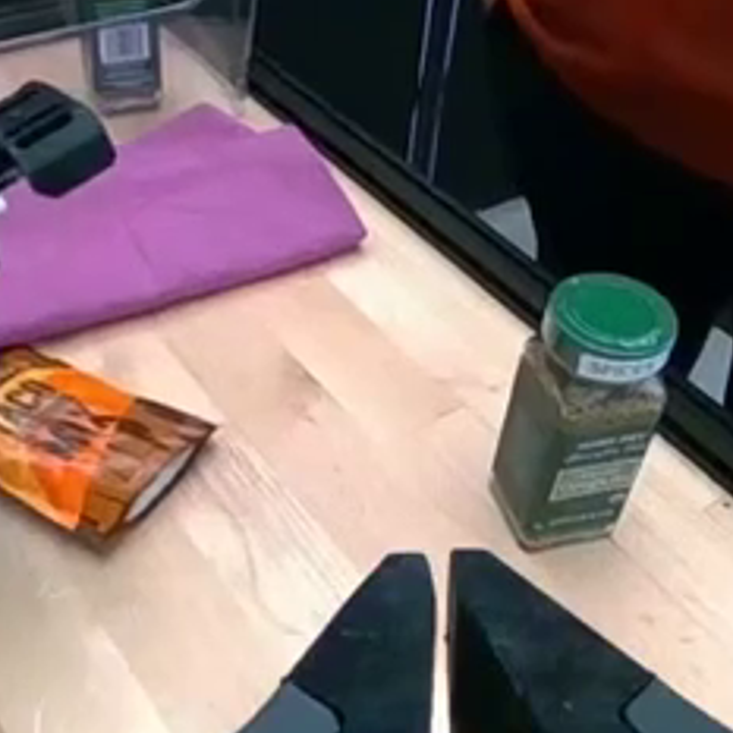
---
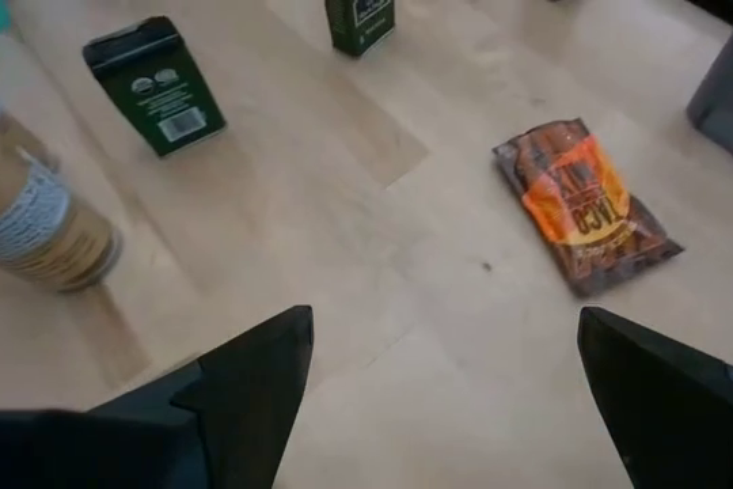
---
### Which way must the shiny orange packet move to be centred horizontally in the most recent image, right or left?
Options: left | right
left

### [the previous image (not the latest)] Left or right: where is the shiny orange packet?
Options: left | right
left

